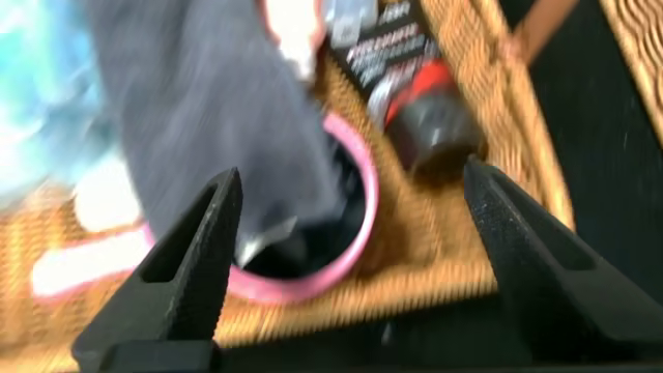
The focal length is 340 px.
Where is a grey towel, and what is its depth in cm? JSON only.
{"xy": [207, 104], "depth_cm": 15.2}
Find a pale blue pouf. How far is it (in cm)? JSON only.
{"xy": [36, 93], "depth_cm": 14.2}
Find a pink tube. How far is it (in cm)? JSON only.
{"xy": [88, 269], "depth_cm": 15.4}
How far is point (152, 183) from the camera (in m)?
0.142
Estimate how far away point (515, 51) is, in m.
0.154
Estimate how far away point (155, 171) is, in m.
0.143
